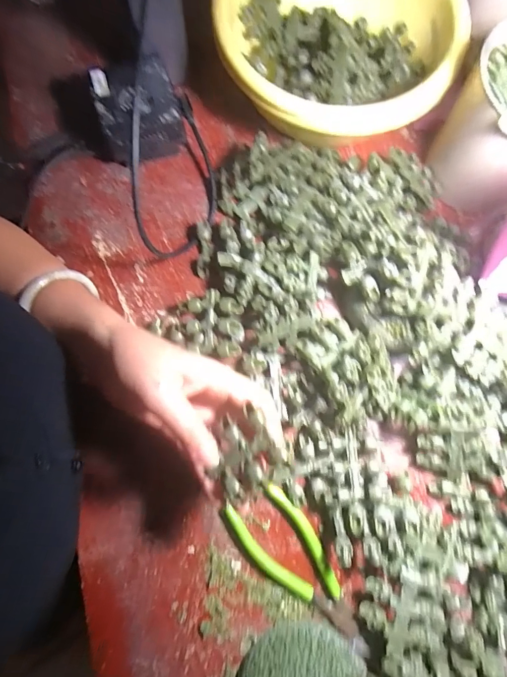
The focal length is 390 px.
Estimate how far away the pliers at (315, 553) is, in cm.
32.5
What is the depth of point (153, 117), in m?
0.360
